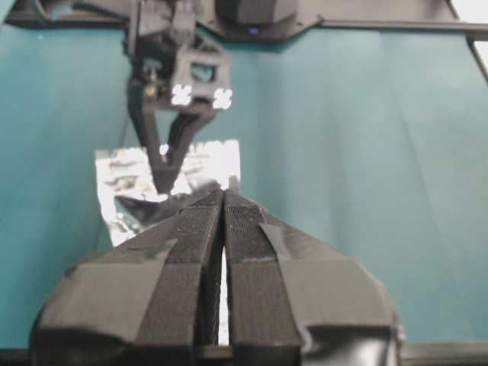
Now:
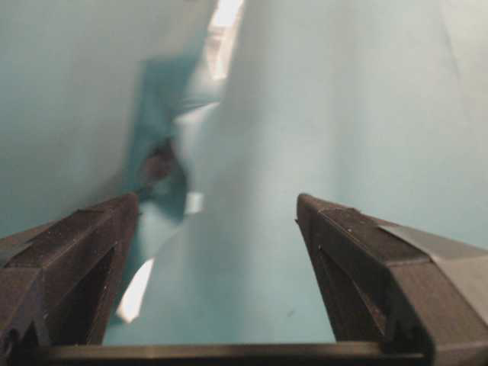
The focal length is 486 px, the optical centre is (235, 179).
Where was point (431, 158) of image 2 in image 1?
[397, 213]
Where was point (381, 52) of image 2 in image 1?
[361, 151]
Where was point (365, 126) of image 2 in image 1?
[353, 203]
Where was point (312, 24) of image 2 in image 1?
[314, 144]
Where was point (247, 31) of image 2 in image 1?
[275, 159]
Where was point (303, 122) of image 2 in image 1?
[314, 209]
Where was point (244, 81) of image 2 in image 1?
[277, 192]
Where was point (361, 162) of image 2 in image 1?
[352, 225]
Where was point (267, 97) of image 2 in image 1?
[292, 198]
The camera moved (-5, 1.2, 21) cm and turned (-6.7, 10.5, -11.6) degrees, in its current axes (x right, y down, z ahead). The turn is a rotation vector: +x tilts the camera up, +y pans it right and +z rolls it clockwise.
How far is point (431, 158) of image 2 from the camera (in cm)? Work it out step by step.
In image 1: (397, 213)
Lens distortion: small
Without the rotation = (397, 213) rotated by (6.7, -10.5, 11.6) degrees = (299, 178)
Parallax in x = 299 - 431 = -132 px
Pixels from centre = 299 - 235 = 64 px
Depth = (focal length * move right - pixels from centre * move ahead) / parallax = (486 * (-5) - 64 * 21) / (-132) = (-2430 - 1344) / (-132) = -3774 / (-132) = 28.6 cm
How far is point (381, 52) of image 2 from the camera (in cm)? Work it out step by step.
In image 1: (361, 151)
Lens distortion: small
Without the rotation = (361, 151) rotated by (6.7, -10.5, 11.6) degrees = (279, 112)
Parallax in x = 279 - 381 = -102 px
Pixels from centre = 279 - 235 = 44 px
Depth = (focal length * move right - pixels from centre * move ahead) / parallax = (486 * (-5) - 44 * 21) / (-102) = (-2430 - 924) / (-102) = -3354 / (-102) = 32.9 cm
